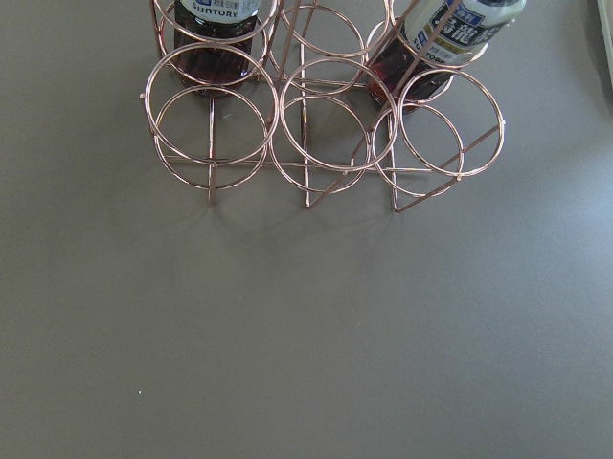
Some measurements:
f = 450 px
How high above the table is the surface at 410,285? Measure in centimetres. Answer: It's 0.0 centimetres up.
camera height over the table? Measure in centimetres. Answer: The camera is at 39.2 centimetres.
